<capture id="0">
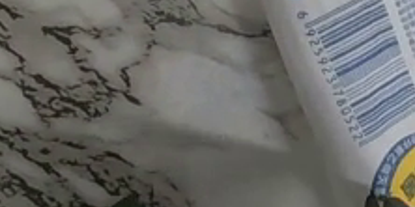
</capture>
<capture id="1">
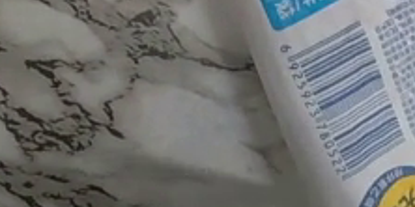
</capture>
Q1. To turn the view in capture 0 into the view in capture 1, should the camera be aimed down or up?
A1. up

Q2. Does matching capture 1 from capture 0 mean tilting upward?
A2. yes

